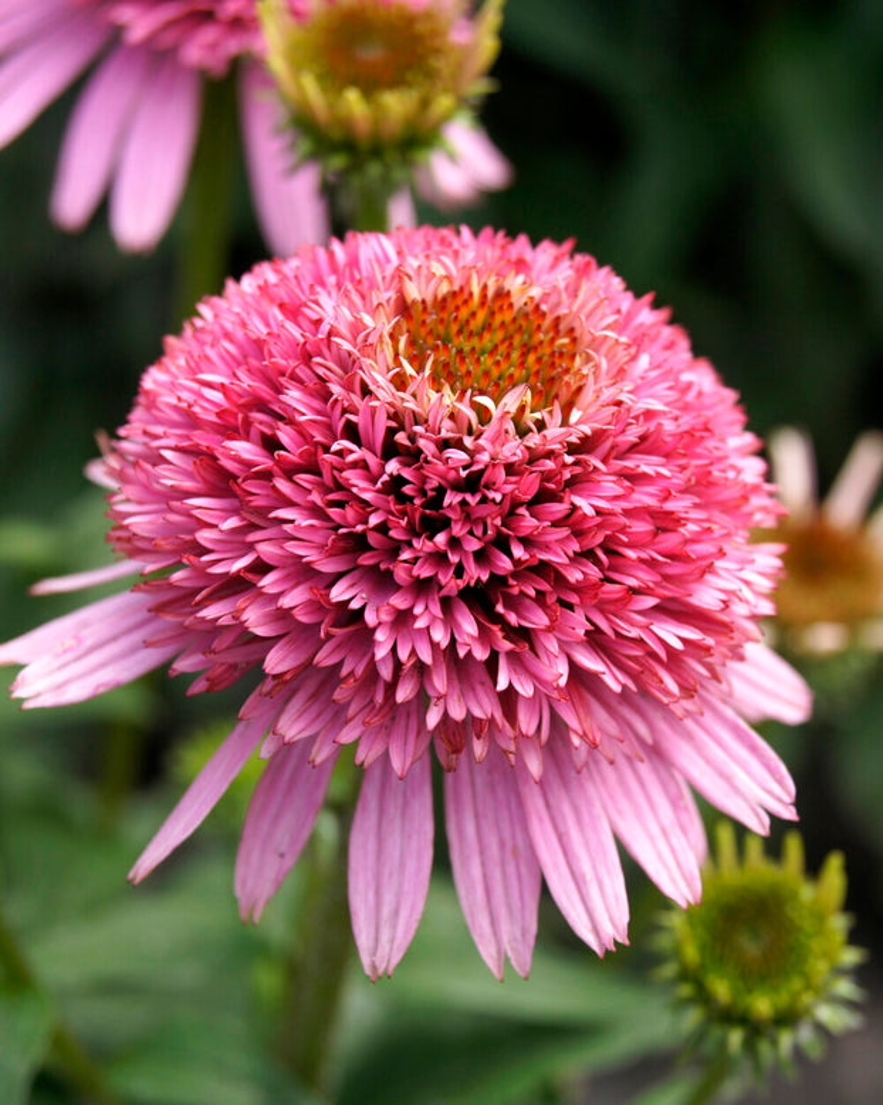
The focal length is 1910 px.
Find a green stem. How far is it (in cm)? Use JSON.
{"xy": [320, 945], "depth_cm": 22.4}
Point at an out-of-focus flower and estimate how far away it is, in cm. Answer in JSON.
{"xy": [764, 953], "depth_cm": 22.5}
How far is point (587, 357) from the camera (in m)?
0.20
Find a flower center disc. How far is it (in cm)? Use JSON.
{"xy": [490, 345], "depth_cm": 20.2}
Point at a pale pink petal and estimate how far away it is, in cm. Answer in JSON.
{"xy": [493, 859], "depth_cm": 19.4}
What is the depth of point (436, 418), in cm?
19.2
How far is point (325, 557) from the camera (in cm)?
18.8
